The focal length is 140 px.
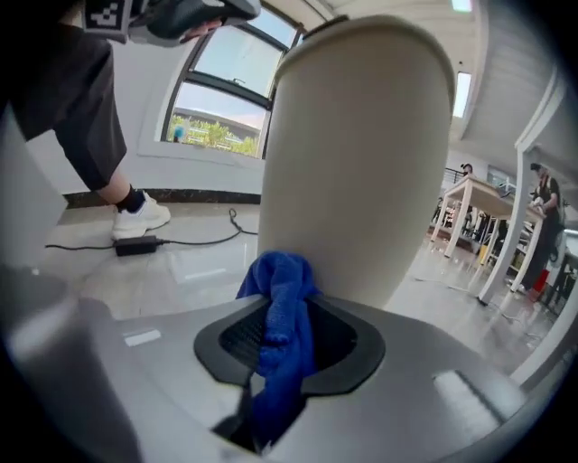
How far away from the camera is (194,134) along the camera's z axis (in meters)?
0.85

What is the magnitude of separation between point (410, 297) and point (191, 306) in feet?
1.75

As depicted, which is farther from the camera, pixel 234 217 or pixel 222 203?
pixel 222 203

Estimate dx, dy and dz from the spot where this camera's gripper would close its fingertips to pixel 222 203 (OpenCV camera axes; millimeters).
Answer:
(-503, -235, 826)

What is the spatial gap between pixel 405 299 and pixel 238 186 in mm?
1113

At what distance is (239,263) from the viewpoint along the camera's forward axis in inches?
13.51

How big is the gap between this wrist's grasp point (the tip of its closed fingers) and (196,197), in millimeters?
970

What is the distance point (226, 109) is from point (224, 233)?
1206 millimetres

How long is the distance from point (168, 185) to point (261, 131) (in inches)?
39.53

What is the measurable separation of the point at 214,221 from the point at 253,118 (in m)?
1.17

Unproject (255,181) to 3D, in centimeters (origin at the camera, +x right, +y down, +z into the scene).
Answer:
(-29.7, -37.4, 104.7)

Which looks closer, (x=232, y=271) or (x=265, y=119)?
(x=232, y=271)

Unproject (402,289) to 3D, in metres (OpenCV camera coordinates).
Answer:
(0.339, 0.191, 0.331)

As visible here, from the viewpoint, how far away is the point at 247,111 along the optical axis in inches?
41.10

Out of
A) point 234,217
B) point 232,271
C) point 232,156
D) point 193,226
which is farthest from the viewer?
point 232,156

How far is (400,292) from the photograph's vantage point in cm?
31.8

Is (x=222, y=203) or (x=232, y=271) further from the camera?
(x=222, y=203)

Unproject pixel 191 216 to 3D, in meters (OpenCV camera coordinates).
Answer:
(-0.483, -0.054, 0.566)

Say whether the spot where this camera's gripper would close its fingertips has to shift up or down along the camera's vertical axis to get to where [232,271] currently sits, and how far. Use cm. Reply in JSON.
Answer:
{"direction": "down", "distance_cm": 5.3}

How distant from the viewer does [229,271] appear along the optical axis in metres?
0.30

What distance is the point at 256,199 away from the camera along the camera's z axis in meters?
1.11

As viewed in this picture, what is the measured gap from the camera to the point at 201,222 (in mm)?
527

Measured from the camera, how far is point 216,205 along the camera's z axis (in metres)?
0.84

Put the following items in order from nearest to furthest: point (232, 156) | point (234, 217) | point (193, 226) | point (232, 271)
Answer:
point (232, 271), point (193, 226), point (234, 217), point (232, 156)

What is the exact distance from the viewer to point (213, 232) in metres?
0.47

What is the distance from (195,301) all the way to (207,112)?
1.39m
